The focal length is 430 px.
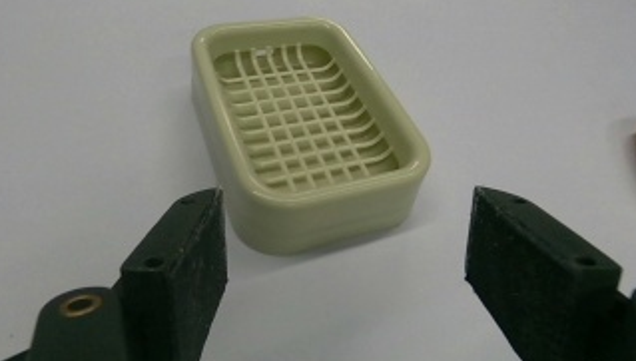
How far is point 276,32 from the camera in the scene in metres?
0.236

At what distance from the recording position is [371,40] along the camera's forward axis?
0.974 feet

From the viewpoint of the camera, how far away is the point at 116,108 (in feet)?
0.728

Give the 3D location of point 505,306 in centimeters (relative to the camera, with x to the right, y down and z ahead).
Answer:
(3.8, 2.6, 8.9)

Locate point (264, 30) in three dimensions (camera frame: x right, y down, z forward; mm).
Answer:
(-29, -80, 234)

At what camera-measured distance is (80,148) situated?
7.95 inches

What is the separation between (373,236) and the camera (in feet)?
0.633

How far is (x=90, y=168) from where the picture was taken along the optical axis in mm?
195

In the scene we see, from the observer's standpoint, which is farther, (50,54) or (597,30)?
(597,30)

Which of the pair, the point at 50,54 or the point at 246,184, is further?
the point at 50,54

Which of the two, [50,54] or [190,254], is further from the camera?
[50,54]

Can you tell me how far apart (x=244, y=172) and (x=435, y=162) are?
4.33 inches

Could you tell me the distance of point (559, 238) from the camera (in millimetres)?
79

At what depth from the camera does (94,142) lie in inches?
8.07

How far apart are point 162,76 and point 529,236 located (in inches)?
8.55

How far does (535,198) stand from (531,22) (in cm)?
18.5

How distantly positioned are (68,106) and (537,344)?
22.8 cm

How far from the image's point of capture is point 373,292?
0.176 metres

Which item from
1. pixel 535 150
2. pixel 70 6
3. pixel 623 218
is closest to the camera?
pixel 623 218

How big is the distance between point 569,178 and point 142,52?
251 millimetres

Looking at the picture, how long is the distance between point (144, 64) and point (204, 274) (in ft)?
0.657

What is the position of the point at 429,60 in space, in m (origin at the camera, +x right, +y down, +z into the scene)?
(0.073, -0.079, 0.290)

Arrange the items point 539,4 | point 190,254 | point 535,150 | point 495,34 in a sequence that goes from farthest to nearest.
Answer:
1. point 539,4
2. point 495,34
3. point 535,150
4. point 190,254
